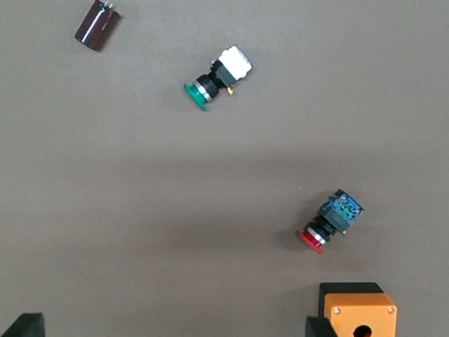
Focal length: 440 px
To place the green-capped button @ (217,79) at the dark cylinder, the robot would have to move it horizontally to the left in the image.
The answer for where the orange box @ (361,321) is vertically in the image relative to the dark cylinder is down.
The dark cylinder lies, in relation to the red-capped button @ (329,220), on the left side of it in the image.
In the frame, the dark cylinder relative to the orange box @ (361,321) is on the left.
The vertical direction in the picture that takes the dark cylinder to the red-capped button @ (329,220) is down.
